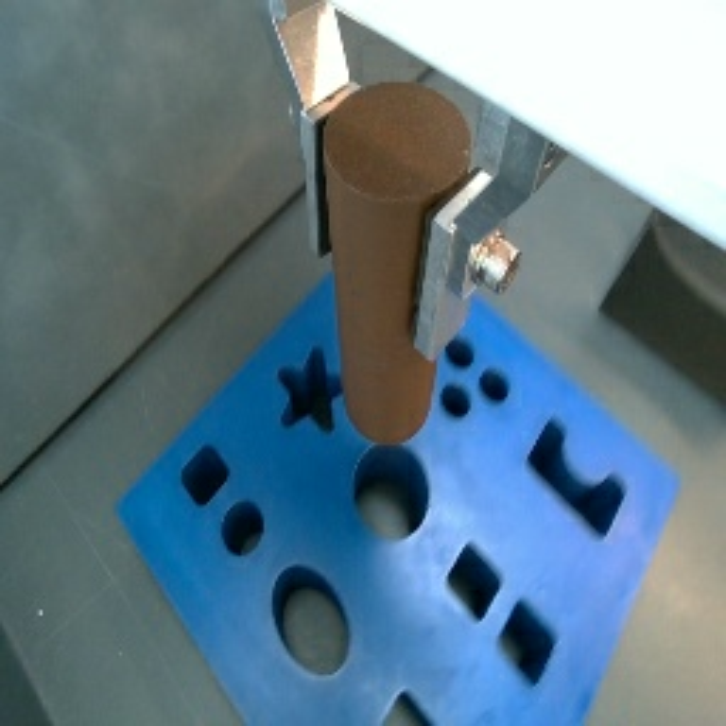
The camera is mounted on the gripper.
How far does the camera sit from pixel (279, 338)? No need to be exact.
Around 11 inches

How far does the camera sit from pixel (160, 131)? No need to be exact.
Around 13 inches

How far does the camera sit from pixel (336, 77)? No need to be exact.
Around 5 inches

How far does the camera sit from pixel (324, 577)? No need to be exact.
Around 9 inches

